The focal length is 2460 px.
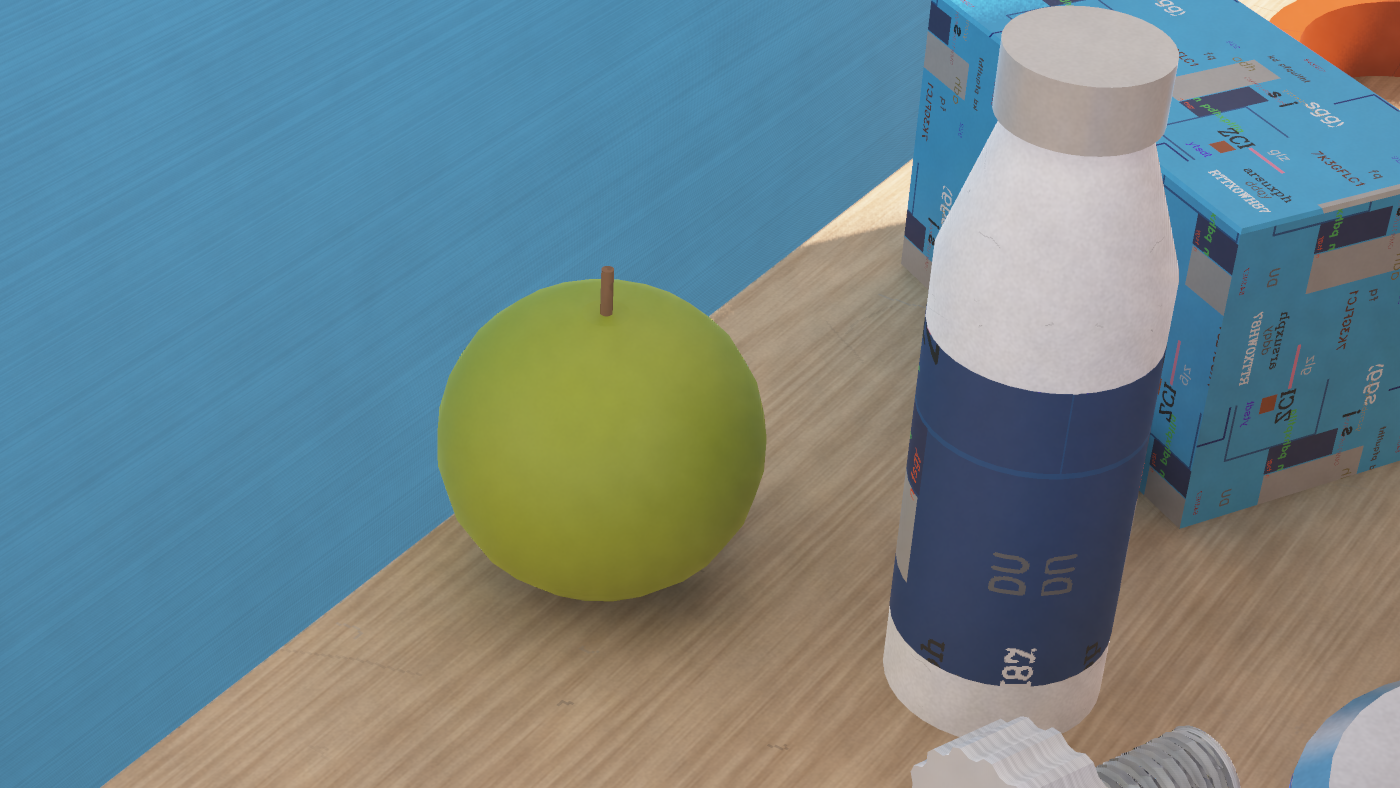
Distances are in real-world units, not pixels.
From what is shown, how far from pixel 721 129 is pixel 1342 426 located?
29.62 inches

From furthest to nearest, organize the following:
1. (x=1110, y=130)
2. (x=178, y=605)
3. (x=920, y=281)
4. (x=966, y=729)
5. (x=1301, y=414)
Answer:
(x=178, y=605) → (x=920, y=281) → (x=1301, y=414) → (x=966, y=729) → (x=1110, y=130)

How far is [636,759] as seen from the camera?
470 millimetres

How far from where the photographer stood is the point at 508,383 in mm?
475

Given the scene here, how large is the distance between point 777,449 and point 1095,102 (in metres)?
0.168

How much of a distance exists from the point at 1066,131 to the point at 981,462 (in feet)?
0.217

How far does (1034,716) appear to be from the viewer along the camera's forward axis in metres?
0.475

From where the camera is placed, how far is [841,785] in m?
0.467

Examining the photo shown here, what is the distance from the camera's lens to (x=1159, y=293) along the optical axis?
0.428 meters

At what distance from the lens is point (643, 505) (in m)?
0.472

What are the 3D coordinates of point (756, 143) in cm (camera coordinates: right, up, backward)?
(3.0, 13.3, -130.9)

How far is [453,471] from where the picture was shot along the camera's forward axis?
0.486 meters

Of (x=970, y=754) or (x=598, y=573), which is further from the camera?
(x=598, y=573)

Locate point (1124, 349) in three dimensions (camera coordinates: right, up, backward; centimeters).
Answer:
(7.4, 0.8, -42.8)

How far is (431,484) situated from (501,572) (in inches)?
25.53

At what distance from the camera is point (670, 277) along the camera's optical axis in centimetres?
128.2

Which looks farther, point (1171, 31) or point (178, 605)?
point (178, 605)
